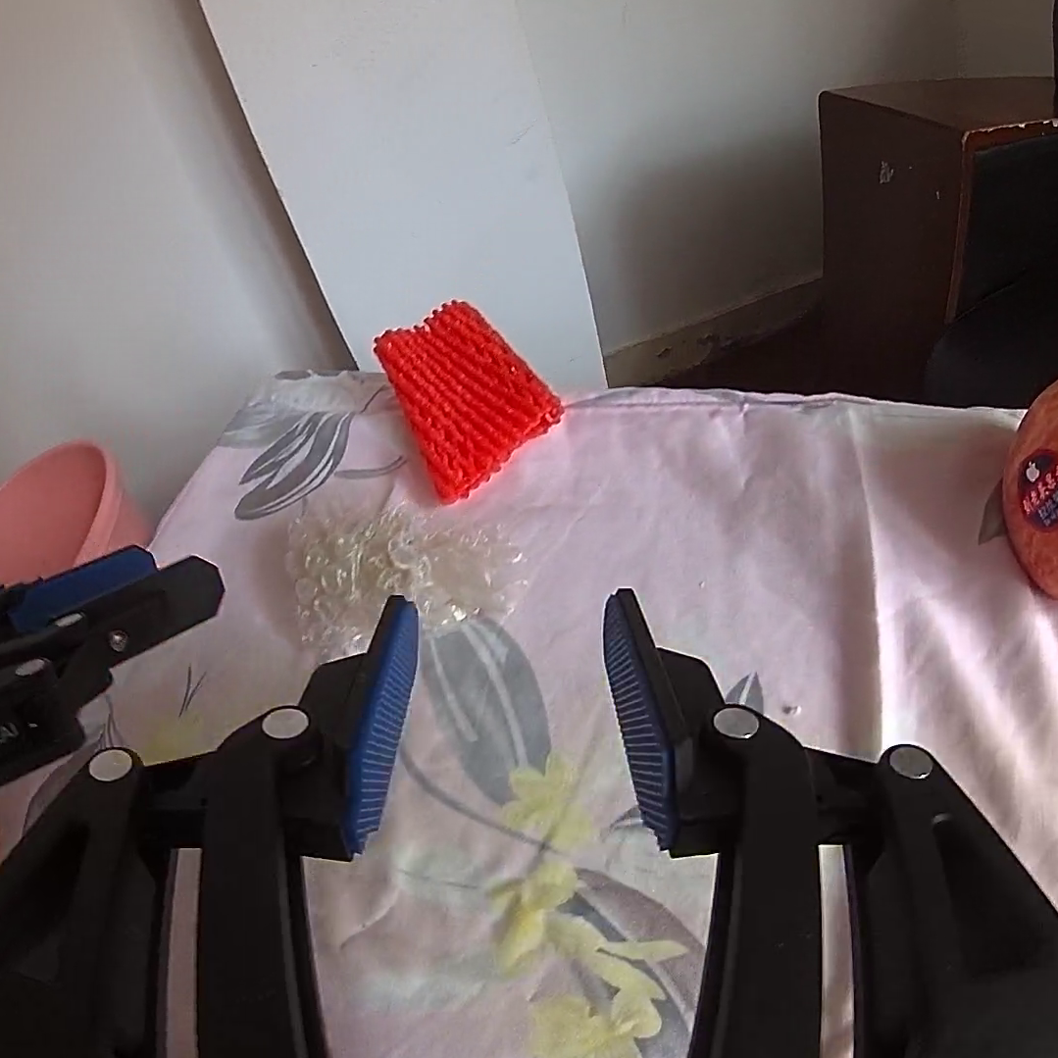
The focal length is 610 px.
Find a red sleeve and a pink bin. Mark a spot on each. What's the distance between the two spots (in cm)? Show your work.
Red sleeve: pixel (466, 410), depth ≈ 27.2 cm
Pink bin: pixel (35, 525), depth ≈ 37.6 cm
Gap across the image ≈ 37.1 cm
Depth gap = 37.6 - 27.2 = 10.4 cm
Straight-line distance = sqrt(gap across the image^2 + depth gap^2) = sqrt(37.1^2 + 10.4^2) = 38.5 cm
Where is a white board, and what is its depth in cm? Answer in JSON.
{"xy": [358, 81], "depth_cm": 46.4}
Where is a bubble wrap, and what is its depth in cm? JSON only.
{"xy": [397, 565], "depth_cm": 25.4}
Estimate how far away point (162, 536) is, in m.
0.292
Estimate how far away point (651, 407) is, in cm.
26.5
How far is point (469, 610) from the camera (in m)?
0.229
